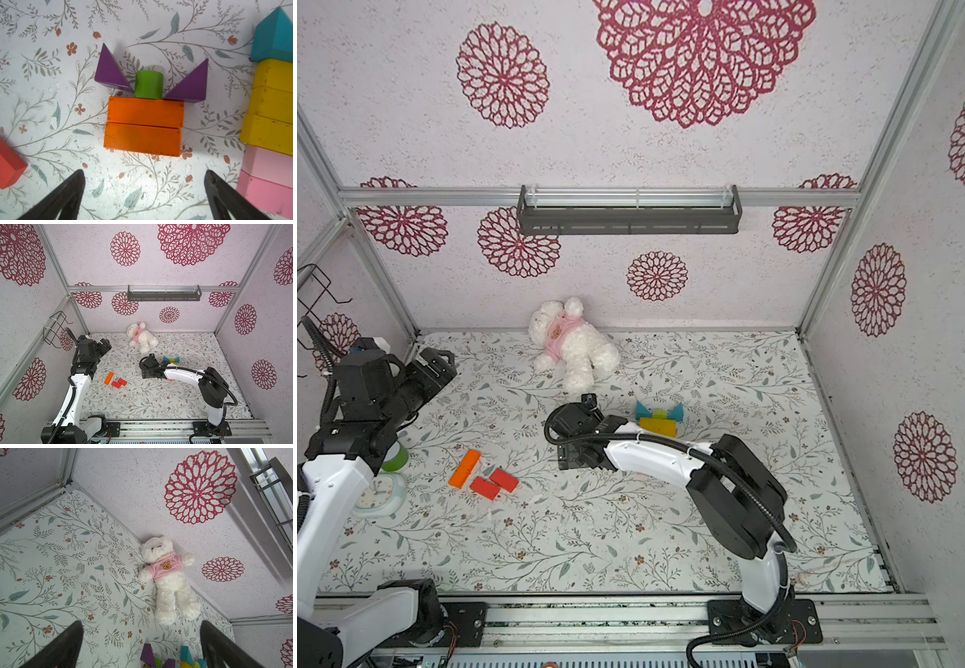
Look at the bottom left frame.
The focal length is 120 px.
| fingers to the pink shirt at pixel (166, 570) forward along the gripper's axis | 0.319 m |
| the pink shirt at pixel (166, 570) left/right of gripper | Right |
